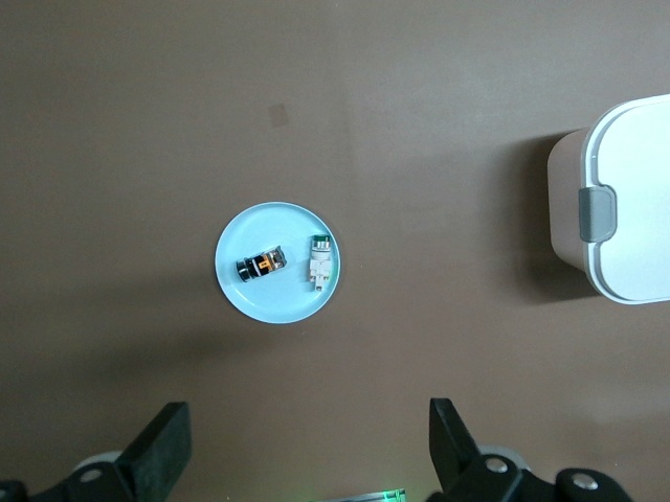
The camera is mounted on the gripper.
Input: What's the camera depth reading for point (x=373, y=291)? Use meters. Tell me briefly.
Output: Roughly 0.629 m.
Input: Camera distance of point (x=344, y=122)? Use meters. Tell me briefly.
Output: Depth: 0.581 m.
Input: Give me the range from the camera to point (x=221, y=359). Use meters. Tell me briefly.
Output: That's 0.643 m.
